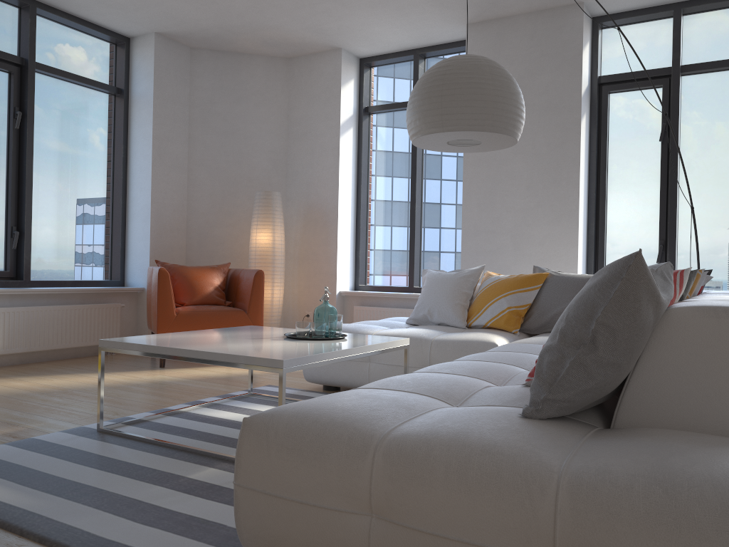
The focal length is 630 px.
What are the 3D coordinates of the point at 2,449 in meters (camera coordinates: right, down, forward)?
(-1.51, 0.74, 2.64)

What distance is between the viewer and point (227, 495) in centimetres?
217

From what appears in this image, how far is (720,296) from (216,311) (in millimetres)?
3800

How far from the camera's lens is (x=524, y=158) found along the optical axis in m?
5.30

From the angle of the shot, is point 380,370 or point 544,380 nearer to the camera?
point 544,380

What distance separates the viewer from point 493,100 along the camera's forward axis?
2945 mm

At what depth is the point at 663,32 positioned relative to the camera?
204 inches

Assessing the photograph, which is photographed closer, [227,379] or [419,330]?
[419,330]

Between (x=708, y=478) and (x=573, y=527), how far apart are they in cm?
26

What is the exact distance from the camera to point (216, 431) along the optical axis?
3.02m

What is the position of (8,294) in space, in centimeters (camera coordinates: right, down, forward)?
(-278, 16, 493)

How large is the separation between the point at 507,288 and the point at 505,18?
2.61 m

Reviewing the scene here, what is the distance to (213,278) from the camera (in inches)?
217

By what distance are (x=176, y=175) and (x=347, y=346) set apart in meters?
3.94

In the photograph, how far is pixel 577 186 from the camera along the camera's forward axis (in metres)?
5.08

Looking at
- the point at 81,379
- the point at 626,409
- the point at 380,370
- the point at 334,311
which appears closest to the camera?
the point at 626,409

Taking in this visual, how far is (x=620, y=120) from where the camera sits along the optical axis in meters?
5.36

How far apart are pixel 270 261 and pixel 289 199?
86 cm

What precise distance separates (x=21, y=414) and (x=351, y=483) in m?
2.60

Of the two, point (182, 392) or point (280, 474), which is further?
point (182, 392)

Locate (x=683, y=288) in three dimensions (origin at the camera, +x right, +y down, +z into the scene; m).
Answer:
(1.05, 0.05, 2.08)

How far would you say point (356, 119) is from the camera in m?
6.49

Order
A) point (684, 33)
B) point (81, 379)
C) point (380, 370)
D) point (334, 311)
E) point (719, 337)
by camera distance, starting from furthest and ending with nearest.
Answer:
1. point (684, 33)
2. point (81, 379)
3. point (380, 370)
4. point (334, 311)
5. point (719, 337)
